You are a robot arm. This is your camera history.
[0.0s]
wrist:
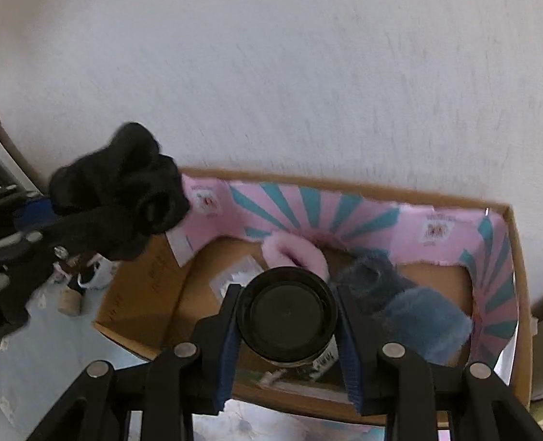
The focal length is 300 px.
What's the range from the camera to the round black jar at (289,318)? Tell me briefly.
0.097 m or so.

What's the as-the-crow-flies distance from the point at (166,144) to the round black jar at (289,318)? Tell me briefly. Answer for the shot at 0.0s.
0.287 m

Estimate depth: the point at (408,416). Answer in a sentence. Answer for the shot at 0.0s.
It's roughly 0.046 m from the lens.

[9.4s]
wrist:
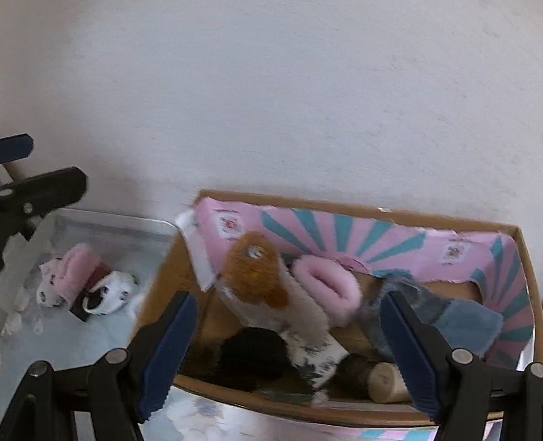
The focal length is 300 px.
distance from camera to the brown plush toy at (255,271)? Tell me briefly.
Estimated at 0.255 m.

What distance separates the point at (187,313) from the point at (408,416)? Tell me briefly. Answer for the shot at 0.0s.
0.282 m

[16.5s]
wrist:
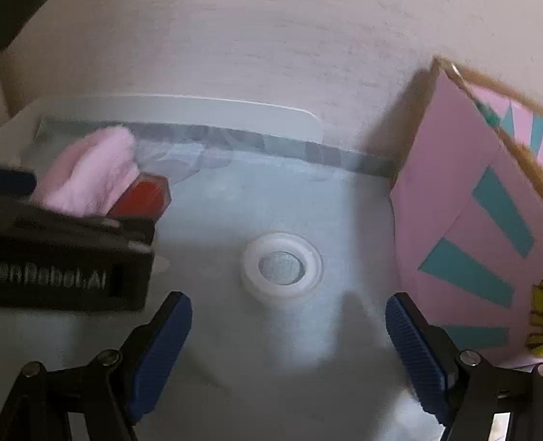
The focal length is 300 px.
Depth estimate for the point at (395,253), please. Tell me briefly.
Somewhere near 0.176 m.

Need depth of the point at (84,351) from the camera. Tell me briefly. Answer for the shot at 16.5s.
Approximately 0.107 m.

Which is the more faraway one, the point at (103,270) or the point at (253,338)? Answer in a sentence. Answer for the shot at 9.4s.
The point at (103,270) is farther.

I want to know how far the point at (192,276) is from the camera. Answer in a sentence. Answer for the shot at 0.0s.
It's roughly 0.321 m from the lens.

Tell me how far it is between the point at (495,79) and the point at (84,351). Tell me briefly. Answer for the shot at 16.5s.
approx 0.290 m

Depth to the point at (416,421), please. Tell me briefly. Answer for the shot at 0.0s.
Around 0.045 m.

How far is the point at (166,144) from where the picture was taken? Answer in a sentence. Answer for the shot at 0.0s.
It's about 0.323 m away.

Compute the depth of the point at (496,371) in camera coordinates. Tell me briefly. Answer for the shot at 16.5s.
Maybe 0.059 m.

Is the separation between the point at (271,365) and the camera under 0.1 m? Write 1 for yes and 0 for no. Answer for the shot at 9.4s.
0

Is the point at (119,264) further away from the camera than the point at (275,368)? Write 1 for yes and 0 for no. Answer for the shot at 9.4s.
1

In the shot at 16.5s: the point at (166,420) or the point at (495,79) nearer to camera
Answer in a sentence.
I'd say the point at (166,420).

